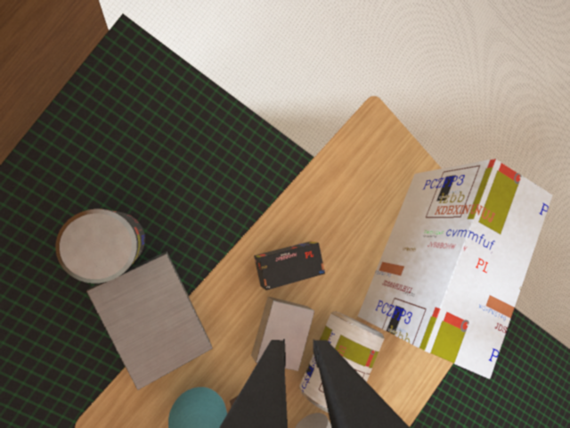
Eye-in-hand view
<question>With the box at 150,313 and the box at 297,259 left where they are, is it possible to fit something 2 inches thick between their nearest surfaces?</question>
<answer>yes</answer>
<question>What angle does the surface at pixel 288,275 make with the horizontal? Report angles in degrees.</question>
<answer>0°</answer>
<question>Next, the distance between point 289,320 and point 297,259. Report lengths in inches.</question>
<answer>3 inches</answer>
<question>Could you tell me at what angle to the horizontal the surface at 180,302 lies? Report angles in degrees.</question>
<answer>0°</answer>
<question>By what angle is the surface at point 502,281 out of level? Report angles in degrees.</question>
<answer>0°</answer>
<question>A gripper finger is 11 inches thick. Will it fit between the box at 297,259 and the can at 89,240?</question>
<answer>no</answer>
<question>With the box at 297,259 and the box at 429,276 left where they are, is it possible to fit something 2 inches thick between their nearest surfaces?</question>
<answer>yes</answer>
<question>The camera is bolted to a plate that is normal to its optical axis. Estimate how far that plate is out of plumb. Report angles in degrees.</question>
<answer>73°</answer>
